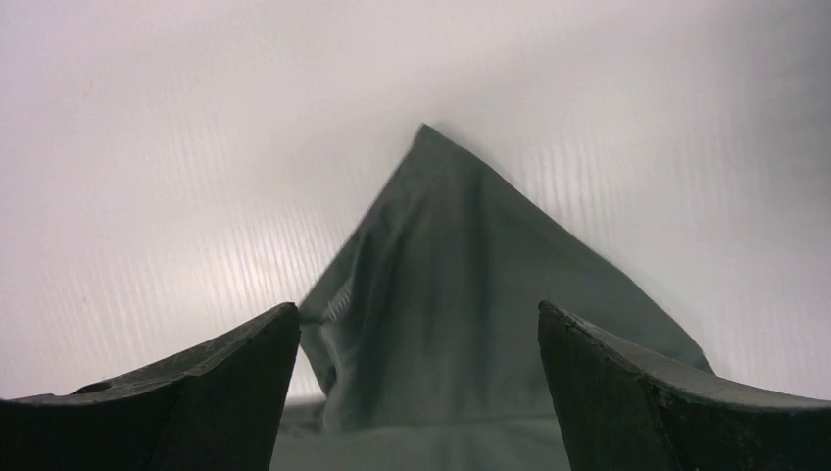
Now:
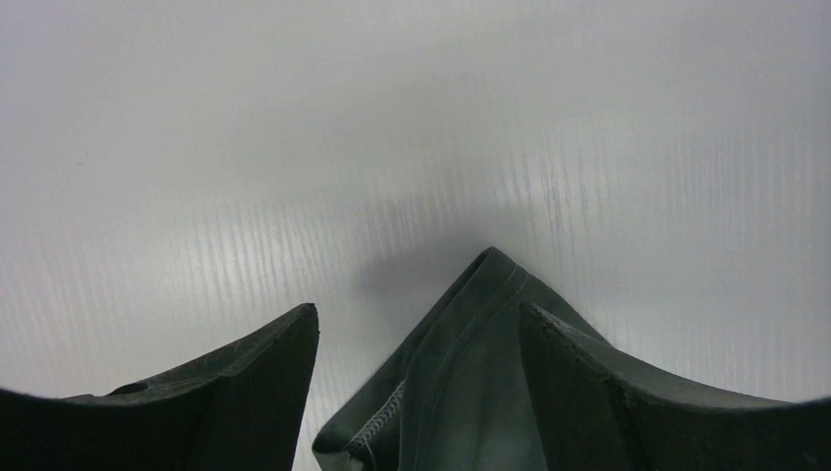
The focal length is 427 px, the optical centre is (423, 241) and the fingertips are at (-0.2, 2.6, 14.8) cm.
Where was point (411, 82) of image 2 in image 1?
out of view
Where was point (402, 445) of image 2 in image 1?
[364, 316]
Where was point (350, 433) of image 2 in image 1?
[322, 308]
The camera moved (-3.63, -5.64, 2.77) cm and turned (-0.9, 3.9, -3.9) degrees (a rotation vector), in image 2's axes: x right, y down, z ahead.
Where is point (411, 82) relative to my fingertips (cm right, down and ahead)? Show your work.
In image 1: out of view, so can't triangulate
Estimated depth ≈ 16.3 cm
Right of the camera = (x − centre x) × depth ÷ focal length = (411 − 423) × 16.3 ÷ 427 = -0.5 cm
Down from the camera = (y − centre y) × depth ÷ focal length = (82 − 241) × 16.3 ÷ 427 = -6.1 cm
Offset = (right, down, depth) − fingertips = (-0.5, -6.1, 16.3) − (-0.2, 2.6, 14.8) = (-0.3, -8.7, 1.5) cm
Between the fingers? no
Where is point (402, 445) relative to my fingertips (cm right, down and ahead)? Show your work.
In image 1: (364, 316)
Lens distortion: small
Corrected for the turn = (364, 316) rotated by (0.9, -3.9, 3.9) degrees = (329, 305)
Disparity in y = 305 − 445 = -140 px
Pixels from centre = 305 − 241 = 64 px
Depth = (focal length × move down − pixels from centre × move ahead) ÷ disparity = (427 × (-5.64) − 64 × 2.77) ÷ (-140) = (-2408.28 − 177.28) ÷ (-140) = -2585.56 ÷ (-140) = 18.5 cm
Right of the camera = (x − centre x) × depth ÷ focal length = (402 − 423) × 18.5 ÷ 427 = -0.9 cm
Down from the camera = (y − centre y) × depth ÷ focal length = (445 − 241) × 18.5 ÷ 427 = 8.8 cm
Offset = (right, down, depth) − fingertips = (-0.9, 8.8, 18.5) − (-0.2, 2.6, 14.8) = (-0.7, 6.2, 3.7) cm
Between the fingers? no
